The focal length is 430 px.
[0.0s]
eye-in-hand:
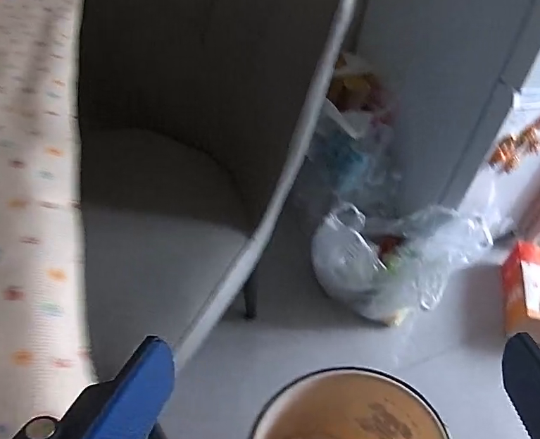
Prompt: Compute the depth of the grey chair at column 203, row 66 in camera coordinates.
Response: 24.7 inches

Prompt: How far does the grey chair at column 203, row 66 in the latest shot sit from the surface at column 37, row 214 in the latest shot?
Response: 19.0 inches

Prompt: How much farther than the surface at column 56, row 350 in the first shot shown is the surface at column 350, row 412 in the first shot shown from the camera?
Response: 16.0 inches

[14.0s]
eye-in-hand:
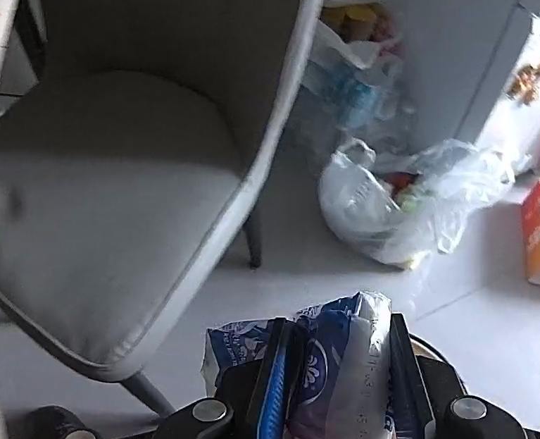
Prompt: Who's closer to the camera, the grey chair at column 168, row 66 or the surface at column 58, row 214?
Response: the surface at column 58, row 214

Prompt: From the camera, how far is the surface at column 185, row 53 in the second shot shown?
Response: 23.2 inches

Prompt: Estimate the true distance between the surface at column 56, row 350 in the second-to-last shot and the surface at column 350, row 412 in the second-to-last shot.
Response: 19.9 inches

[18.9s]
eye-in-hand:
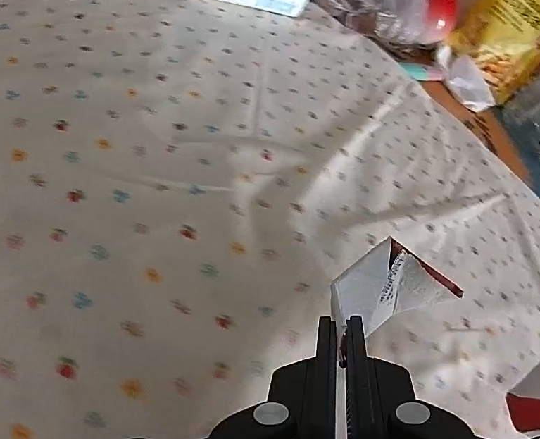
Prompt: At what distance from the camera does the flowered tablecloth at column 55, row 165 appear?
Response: 7.4 inches

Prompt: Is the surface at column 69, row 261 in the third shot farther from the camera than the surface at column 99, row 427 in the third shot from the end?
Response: yep

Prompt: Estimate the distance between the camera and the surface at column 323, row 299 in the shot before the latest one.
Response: 35.7 inches

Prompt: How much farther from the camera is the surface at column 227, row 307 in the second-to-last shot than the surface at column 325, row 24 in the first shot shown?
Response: 17.5 inches

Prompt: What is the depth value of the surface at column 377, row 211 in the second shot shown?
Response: 33.0 inches

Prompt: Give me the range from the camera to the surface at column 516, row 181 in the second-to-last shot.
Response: 44.9 inches

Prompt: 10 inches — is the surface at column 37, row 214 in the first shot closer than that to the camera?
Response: yep

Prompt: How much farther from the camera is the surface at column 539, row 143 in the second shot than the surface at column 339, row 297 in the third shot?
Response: 34.3 inches

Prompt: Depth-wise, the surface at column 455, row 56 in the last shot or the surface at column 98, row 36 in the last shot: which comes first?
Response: the surface at column 98, row 36 in the last shot

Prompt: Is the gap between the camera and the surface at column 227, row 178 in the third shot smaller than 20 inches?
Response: yep

